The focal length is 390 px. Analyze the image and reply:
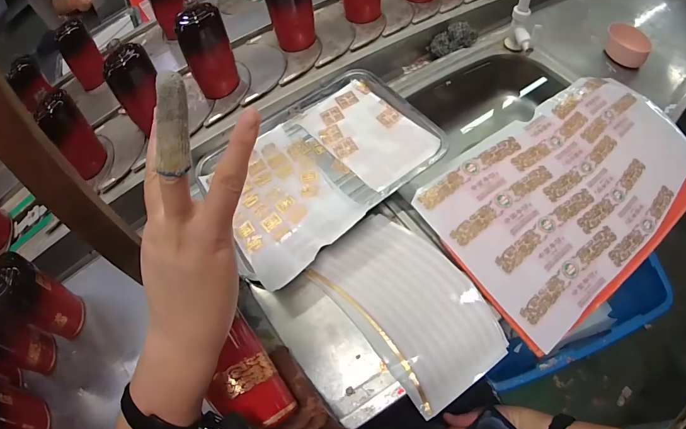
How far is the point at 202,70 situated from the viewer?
23.69 inches

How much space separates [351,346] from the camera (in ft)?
1.453

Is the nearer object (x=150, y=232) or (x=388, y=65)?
(x=150, y=232)

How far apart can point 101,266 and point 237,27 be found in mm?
569

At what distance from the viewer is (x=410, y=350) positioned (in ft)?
1.403

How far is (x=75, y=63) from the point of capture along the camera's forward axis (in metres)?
0.682

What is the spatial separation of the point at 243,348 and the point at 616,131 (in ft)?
2.107

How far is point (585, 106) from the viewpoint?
56.0cm

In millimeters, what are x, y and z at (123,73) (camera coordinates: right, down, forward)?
(-357, -206, 516)

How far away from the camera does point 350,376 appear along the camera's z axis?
42.5 cm

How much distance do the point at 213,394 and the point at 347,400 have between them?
0.160 m

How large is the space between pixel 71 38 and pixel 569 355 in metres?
1.286

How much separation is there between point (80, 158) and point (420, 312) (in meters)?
0.605

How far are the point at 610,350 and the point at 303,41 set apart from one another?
121.2 centimetres

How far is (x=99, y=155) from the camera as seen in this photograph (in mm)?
595

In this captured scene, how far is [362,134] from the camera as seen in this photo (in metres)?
0.587

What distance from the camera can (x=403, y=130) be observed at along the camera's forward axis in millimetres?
565

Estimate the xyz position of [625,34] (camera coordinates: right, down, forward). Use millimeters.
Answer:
(598, -374, 600)

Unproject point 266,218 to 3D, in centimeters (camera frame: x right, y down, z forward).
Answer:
(-10.7, 0.7, 54.3)
